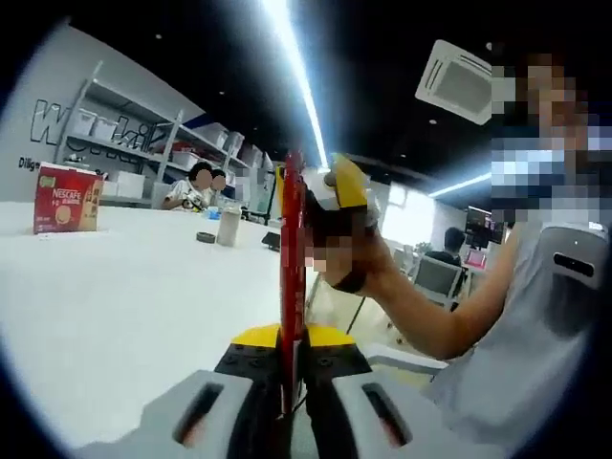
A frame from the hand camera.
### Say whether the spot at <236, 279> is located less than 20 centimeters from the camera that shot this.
no

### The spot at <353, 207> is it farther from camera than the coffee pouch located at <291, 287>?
yes

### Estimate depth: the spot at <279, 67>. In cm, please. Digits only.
186.5

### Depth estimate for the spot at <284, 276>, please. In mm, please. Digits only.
85

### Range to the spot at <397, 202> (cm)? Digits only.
463.5

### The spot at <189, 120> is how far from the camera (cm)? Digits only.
285.2

